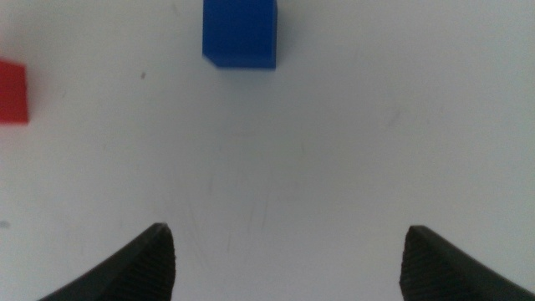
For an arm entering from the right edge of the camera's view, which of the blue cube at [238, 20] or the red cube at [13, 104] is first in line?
the blue cube

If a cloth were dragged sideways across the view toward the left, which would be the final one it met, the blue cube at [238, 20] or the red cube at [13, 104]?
the red cube

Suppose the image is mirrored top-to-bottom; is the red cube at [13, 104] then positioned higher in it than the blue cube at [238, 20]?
yes

